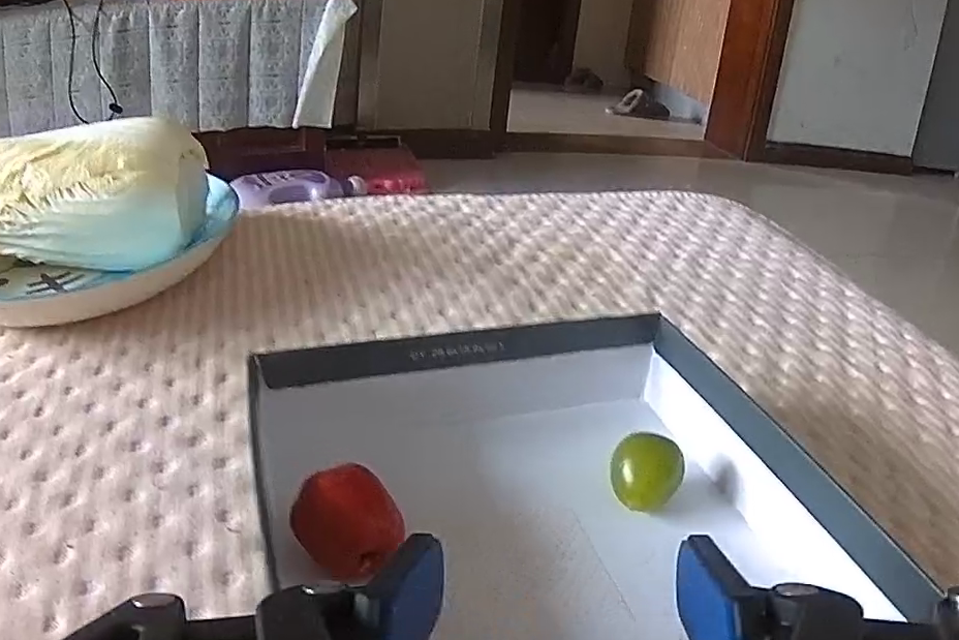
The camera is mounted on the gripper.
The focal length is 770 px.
- An arm moving in from the image's right side grabs the first object it reaches horizontally. Which is it, the red fruit at pixel (347, 519) or the green fruit at pixel (646, 467)?
- The green fruit
- If a fog effect that thickens with distance were added to this image, which of the red fruit at pixel (347, 519) or the cabbage would look more washed out?
- The cabbage
- Viewed from the camera, which direction does the cabbage move if it trades places with the red fruit at pixel (347, 519): right or left?
- Right
- Which side of the green fruit at pixel (646, 467) is the cabbage on, right or left?
- Left
- If a camera held a short fixed distance away must tile images to capture a whole object, which of the cabbage or the green fruit at pixel (646, 467) would need more tiles?
- The cabbage
- If both sat the same distance from one lamp, which of the cabbage or the green fruit at pixel (646, 467) would cast the larger shadow?
- The cabbage
